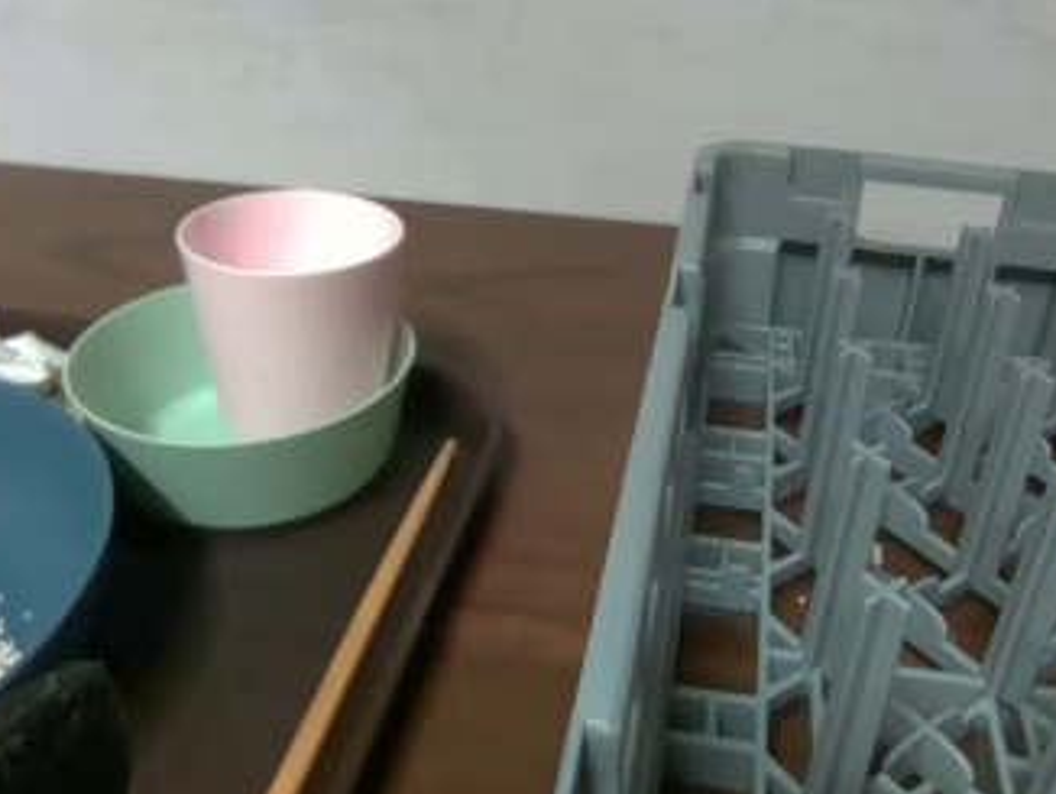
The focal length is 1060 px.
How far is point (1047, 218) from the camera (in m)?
0.430
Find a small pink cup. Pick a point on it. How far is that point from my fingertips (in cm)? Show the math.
Where the fingertips would meet: at (620, 751), depth ≈ 9.5 cm
Small pink cup: at (267, 325), depth ≈ 34.0 cm
Forward = object depth - fingertip depth = 34.0 - 9.5 = 24.5 cm
Right of the fingertips ≈ -11.5 cm
Down from the fingertips ≈ -4.8 cm
Distance = sqrt(forward^2 + right^2 + down^2) = sqrt(24.5^2 + (-11.5)^2 + (-4.8)^2) = 27.5 cm
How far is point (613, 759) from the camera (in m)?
0.175
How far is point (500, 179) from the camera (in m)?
0.609
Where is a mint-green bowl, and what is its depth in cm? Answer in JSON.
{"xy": [212, 481], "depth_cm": 33.3}
